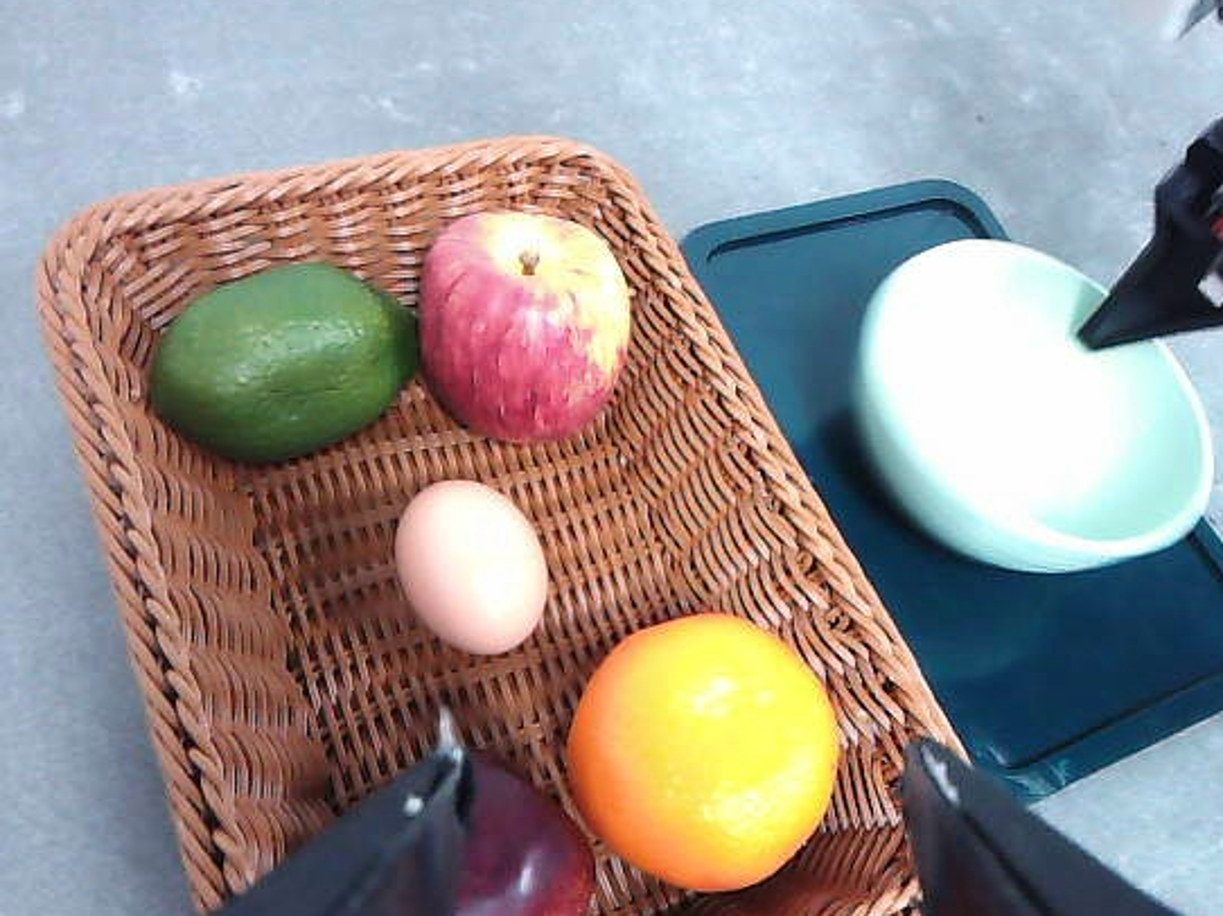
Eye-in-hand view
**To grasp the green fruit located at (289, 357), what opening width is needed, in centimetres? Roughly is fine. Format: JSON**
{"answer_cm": 6}

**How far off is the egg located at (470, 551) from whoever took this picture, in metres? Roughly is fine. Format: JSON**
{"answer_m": 0.31}

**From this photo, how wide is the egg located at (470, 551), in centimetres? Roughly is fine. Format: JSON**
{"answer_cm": 4}

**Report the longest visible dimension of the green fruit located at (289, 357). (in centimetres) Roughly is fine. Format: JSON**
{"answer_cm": 8}

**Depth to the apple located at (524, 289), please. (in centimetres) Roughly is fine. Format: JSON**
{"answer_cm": 32}

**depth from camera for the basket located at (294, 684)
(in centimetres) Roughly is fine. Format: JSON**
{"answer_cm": 32}

